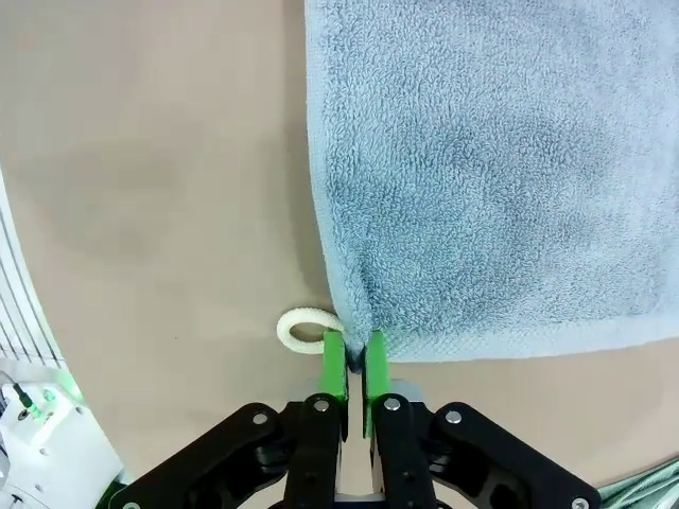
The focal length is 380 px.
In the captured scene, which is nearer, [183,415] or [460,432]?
[460,432]

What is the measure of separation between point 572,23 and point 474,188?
7.5 cm

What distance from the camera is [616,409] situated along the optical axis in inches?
7.24

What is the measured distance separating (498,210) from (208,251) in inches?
4.39

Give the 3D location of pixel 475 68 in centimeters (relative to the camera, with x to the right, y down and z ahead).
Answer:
(4.5, -6.5, 11.2)

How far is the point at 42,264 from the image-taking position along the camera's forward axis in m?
0.151

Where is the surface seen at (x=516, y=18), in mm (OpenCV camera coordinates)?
(59, -83, 102)

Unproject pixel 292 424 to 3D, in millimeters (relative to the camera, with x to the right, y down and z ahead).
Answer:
(-14, 47, 105)

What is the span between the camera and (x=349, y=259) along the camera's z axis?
0.463ft

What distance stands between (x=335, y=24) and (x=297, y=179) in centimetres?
5.5

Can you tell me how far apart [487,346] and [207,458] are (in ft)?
0.409

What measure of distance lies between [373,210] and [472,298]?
5.5cm

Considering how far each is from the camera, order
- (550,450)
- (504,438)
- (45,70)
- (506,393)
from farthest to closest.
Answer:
(550,450) → (506,393) → (45,70) → (504,438)

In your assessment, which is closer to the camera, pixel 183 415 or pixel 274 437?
pixel 274 437

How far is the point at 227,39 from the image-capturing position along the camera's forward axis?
110 mm

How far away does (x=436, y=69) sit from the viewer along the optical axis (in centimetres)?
11.3

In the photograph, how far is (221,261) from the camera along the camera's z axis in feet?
0.482

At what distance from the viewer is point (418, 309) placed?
152 millimetres

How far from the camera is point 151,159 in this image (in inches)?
5.08

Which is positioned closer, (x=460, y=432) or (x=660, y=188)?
(x=460, y=432)

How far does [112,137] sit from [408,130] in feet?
0.364

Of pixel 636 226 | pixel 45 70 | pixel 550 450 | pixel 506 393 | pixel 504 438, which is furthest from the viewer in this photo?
pixel 550 450

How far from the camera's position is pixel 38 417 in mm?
334
